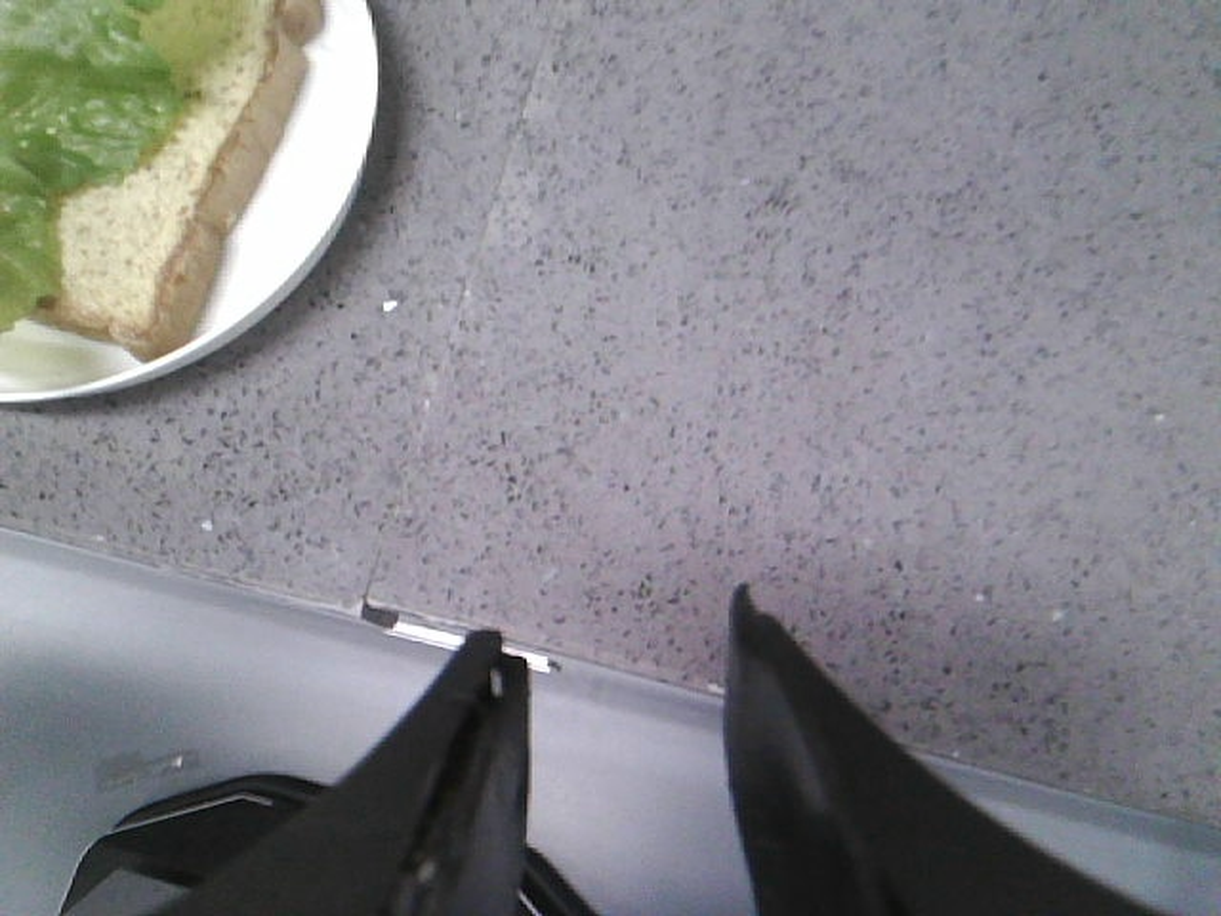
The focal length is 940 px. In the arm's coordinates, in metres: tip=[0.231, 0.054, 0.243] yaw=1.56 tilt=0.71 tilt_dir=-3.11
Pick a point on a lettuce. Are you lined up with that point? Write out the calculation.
Lettuce: pixel (90, 100)
Spot straight below the gripper: (647, 738)
Gap right in the image ≈ -0.145 m
Gap up in the image ≈ 0.166 m
Image right, in the arm's axes = (cos(yaw), sin(yaw)) = (cos(1.56), sin(1.56)) = (0.011, 1.000)
Image up, in the arm's axes = (-sin(yaw), cos(yaw)) = (-1.000, 0.011)
Move = gap right × image right + gap up × image up = -0.145 × (0.011, 1.000) + 0.166 × (-1.000, 0.011) = (-0.168, -0.143) m
New position = tip + move = (0.231, 0.054) + (-0.168, -0.143) = (0.063, -0.089) m
Distance to move = √((-0.168)² + (-0.143)²) = 0.221 m
Lined up (within 0.02 m)? 0.221 ≥ 0.02, so no
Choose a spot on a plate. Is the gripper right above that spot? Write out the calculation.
Plate: pixel (294, 214)
Spot straight below the gripper: (647, 738)
Gap right in the image ≈ -0.097 m
Gap up in the image ≈ 0.146 m
Image right, in the arm's axes = (cos(yaw), sin(yaw)) = (cos(1.56), sin(1.56)) = (0.011, 1.000)
Image up, in the arm's axes = (-sin(yaw), cos(yaw)) = (-1.000, 0.011)
Move = gap right × image right + gap up × image up = -0.097 × (0.011, 1.000) + 0.146 × (-1.000, 0.011) = (-0.147, -0.095) m
New position = tip + move = (0.231, 0.054) + (-0.147, -0.095) = (0.084, -0.041) m
Distance to move = √((-0.147)² + (-0.095)²) = 0.175 m
Lined up (within 0.02 m)? 0.175 ≥ 0.02, so no
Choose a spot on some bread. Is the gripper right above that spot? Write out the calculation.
Bread: pixel (142, 239)
Spot straight below the gripper: (647, 738)
Gap right in the image ≈ -0.133 m
Gap up in the image ≈ 0.133 m
Image right, in the arm's axes = (cos(yaw), sin(yaw)) = (cos(1.56), sin(1.56)) = (0.011, 1.000)
Image up, in the arm's axes = (-sin(yaw), cos(yaw)) = (-1.000, 0.011)
Move = gap right × image right + gap up × image up = -0.133 × (0.011, 1.000) + 0.133 × (-1.000, 0.011) = (-0.134, -0.132) m
New position = tip + move = (0.231, 0.054) + (-0.134, -0.132) = (0.097, -0.078) m
Distance to move = √((-0.134)² + (-0.132)²) = 0.188 m
Lined up (within 0.02 m)? 0.188 ≥ 0.02, so no
